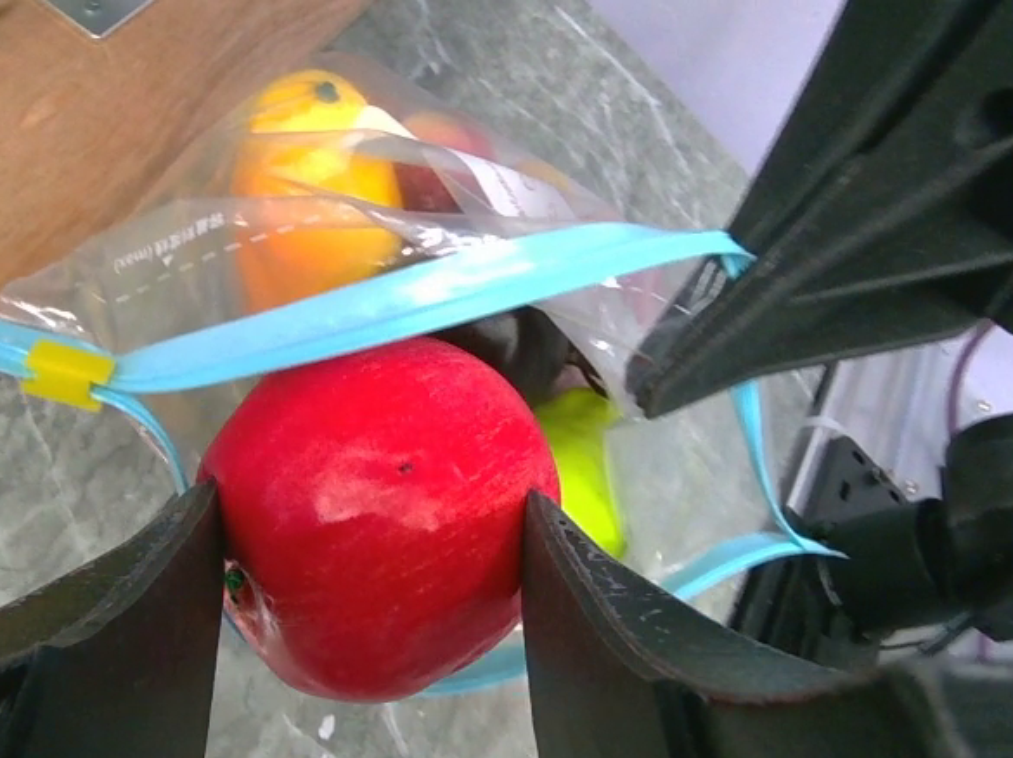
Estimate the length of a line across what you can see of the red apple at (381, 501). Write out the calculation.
Actual size ≈ 6.3 cm
Edge pixels: (345, 357), (428, 685)
Size in pixels = √((428 - 345)² + (685 - 357)²) = 338 px
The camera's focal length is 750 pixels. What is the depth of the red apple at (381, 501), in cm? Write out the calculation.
Distance from the camera = focal length · actual size / size in pixels = 750 · 6.3 / 338 = 14.0 cm
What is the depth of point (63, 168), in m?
0.29
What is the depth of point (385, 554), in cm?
12.9
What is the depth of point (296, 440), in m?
0.13
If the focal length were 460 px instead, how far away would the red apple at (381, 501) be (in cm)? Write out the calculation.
Distance from the camera = focal length · actual size / size in pixels = 460 · 6.3 / 338 = 8.6 cm
